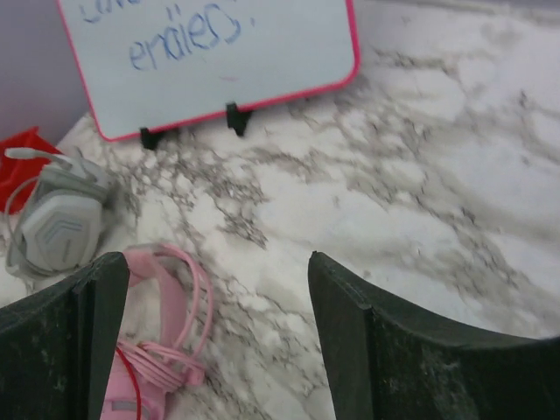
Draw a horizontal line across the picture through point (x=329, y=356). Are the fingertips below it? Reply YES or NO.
NO.
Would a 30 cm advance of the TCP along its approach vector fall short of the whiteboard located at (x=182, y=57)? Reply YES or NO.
YES.
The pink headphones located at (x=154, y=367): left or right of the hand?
Left.
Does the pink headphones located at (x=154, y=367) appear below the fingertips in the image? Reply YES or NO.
YES.
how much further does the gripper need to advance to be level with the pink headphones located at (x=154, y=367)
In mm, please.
20 mm.
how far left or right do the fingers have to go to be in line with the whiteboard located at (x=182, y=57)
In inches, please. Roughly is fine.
Left 2 in.
